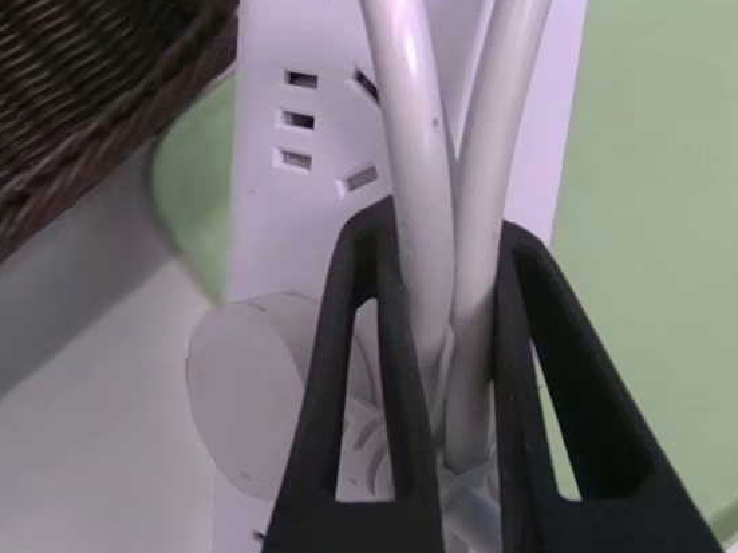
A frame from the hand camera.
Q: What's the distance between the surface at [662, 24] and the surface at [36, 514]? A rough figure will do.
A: They're about 334 mm apart.
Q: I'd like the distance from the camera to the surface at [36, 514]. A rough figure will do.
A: Depth: 368 mm.
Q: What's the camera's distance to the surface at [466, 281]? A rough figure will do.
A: That's 144 mm.
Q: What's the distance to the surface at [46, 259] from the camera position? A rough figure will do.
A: That's 378 mm.
